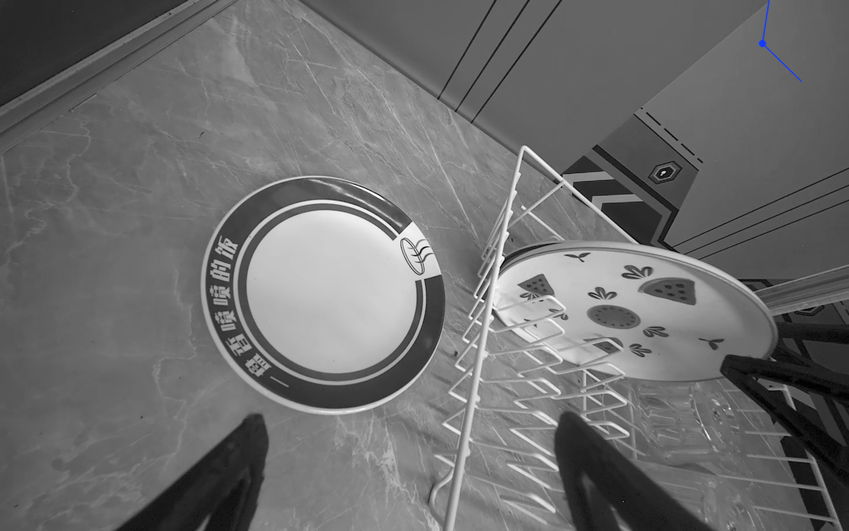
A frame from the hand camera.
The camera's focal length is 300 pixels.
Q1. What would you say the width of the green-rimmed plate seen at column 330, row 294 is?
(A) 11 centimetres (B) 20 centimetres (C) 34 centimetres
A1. (B) 20 centimetres

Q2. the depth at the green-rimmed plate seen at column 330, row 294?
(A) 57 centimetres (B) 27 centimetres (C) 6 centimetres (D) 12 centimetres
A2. (B) 27 centimetres

